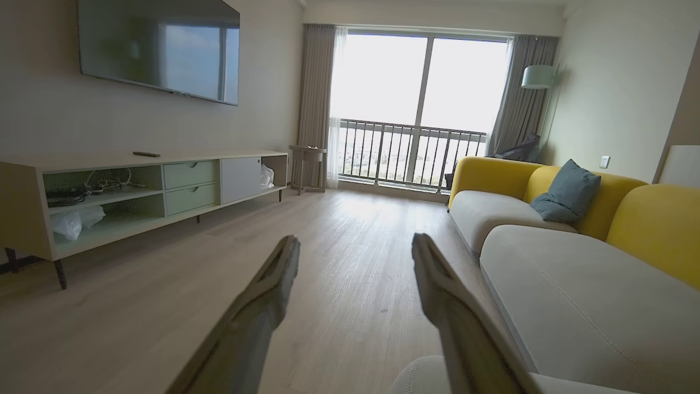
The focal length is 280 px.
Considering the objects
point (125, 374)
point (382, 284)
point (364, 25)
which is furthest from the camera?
point (364, 25)

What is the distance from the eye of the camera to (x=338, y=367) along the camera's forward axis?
0.855 metres

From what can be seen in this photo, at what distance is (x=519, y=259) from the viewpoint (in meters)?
1.042

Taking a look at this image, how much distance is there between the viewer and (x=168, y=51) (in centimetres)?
166.1

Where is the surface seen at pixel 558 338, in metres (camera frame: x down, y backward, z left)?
(0.367, -0.704, -0.541)

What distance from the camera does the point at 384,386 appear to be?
80.2 centimetres

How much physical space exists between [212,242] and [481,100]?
10.077 feet

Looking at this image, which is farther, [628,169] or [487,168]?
[487,168]

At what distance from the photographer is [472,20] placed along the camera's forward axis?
2696mm

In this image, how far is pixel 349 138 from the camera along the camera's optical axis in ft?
12.094

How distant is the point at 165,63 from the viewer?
1649mm

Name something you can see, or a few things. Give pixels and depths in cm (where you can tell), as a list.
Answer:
- balcony window (416, 107)
- low TV cabinet (132, 192): 133.6 cm
- blue pillow (564, 192): 147.9 cm

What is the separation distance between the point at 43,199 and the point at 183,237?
31.03 inches

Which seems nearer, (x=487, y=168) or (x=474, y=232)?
(x=474, y=232)

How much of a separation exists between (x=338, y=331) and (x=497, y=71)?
10.586 feet

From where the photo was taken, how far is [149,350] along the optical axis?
854mm

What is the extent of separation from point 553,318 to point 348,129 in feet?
10.537

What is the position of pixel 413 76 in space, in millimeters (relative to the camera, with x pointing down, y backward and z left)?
(-1433, -3321, -749)
